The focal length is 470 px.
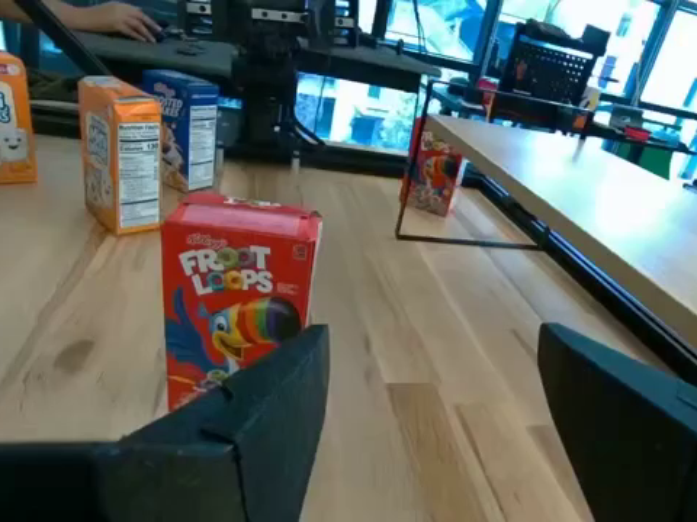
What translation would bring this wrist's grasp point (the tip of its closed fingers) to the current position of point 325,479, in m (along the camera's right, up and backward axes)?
(-0.033, -0.100, -0.149)

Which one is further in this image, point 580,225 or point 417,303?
point 417,303

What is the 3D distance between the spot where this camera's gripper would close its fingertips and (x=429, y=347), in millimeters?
278

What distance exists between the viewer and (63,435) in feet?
0.854

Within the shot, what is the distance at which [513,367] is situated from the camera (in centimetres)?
37.0

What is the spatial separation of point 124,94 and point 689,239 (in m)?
0.439

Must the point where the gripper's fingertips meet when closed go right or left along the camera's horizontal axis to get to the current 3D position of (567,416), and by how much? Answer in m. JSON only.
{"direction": "right", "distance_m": 0.021}

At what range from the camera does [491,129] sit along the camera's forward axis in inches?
18.64

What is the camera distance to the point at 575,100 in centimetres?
230.1

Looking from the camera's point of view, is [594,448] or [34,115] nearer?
[594,448]

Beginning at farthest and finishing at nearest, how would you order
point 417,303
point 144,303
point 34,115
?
point 34,115 → point 417,303 → point 144,303

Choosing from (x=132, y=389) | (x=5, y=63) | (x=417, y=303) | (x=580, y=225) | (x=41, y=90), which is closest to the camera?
(x=580, y=225)

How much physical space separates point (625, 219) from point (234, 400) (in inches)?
10.97

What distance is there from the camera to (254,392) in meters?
0.074

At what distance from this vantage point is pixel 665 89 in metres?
3.590

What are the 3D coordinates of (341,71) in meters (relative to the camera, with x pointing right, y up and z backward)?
(-0.013, 0.431, -1.074)

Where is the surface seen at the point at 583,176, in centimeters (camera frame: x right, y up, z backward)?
(18.7, 6.8, -35.7)

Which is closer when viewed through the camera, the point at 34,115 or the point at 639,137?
the point at 34,115

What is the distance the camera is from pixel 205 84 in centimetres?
53.2

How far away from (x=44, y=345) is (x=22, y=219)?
0.632ft

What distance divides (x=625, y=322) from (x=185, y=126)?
51.8cm

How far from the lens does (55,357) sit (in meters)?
0.309

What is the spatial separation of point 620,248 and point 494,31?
13.025 ft

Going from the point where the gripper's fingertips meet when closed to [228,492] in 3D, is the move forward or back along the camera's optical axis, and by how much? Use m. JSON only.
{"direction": "back", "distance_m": 0.048}

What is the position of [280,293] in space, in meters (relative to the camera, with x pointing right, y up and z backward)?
(-0.034, -0.017, -0.245)

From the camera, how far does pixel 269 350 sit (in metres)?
0.260

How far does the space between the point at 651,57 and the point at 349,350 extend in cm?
420.5
